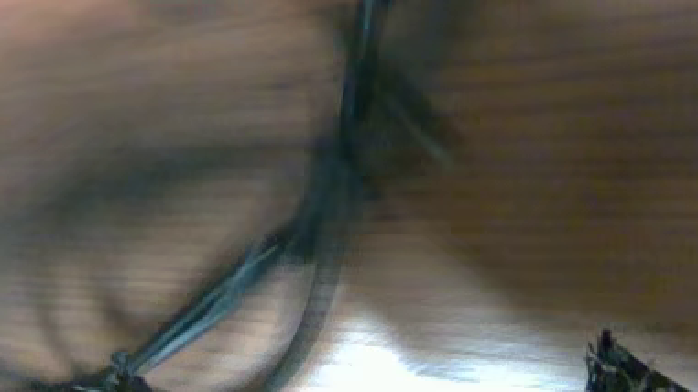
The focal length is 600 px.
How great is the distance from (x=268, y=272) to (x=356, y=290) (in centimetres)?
2.3

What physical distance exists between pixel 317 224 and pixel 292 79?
0.116 feet

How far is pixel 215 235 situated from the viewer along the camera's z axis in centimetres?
15.3

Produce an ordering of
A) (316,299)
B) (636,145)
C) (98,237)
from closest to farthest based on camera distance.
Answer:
(636,145)
(316,299)
(98,237)

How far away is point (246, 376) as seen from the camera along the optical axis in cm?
15.0

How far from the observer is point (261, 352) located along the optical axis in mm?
148

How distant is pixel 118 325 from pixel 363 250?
0.251 ft

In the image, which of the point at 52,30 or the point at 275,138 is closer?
the point at 275,138

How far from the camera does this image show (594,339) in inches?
4.69

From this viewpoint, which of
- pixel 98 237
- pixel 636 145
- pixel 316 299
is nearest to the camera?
pixel 636 145

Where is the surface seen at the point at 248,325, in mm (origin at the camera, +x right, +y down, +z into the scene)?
(-25, 33, 150)

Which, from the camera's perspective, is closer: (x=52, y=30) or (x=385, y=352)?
(x=385, y=352)

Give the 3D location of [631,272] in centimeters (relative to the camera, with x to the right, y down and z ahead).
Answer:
(5.6, 1.5, 11.7)

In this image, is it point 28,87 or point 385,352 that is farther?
point 28,87

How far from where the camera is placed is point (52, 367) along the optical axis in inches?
6.87

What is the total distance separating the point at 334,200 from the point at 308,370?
0.042m

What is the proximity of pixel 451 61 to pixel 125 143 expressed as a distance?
9.1cm

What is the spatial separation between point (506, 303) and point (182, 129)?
92 mm

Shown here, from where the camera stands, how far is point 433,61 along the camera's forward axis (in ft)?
0.431

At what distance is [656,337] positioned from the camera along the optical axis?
11.5 cm

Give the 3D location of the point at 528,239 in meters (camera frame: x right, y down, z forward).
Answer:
(0.038, 0.009, 0.124)

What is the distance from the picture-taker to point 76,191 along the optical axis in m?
0.170

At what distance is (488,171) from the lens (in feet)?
0.417
